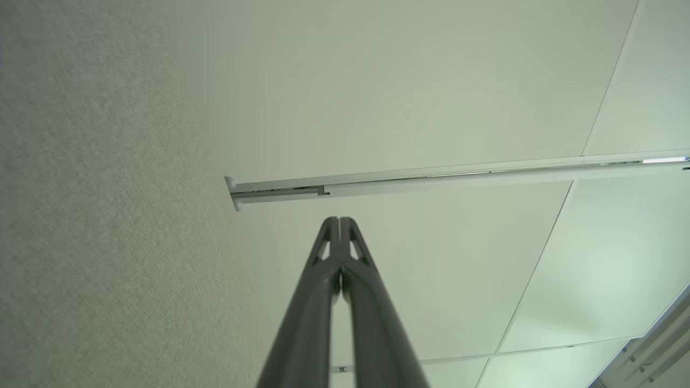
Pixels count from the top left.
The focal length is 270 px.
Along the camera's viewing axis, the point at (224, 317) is thirty-one centimetres out.
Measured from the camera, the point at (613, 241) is seventy-eight centimetres away.
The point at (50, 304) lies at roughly thirteen centimetres from the camera.
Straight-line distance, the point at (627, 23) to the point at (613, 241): sixty-three centimetres.
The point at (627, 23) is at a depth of fifty-one centimetres.
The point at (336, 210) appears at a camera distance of seventy-four centimetres.
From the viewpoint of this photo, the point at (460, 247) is seventy-seven centimetres away.
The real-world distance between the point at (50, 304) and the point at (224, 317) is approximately twenty centimetres.
